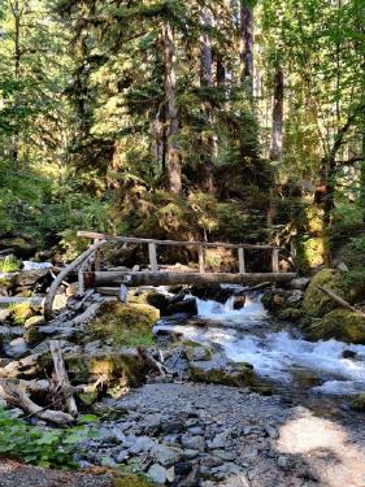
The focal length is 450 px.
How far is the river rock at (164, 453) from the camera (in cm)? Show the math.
Edge pixels: (150, 455), (181, 455)
True size ~ 32.0 cm
Apparent size = 181 - 150 = 31 px
Distance = focal length * true size / apparent size = 450 * 32.0 / 31 = 464.5 cm
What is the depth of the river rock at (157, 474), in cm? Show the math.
Edge pixels: (157, 463), (157, 483)
True size ~ 18.9 cm
Apparent size = 483 - 463 = 20 px
Distance = focal length * true size / apparent size = 450 * 18.9 / 20 = 425.2 cm
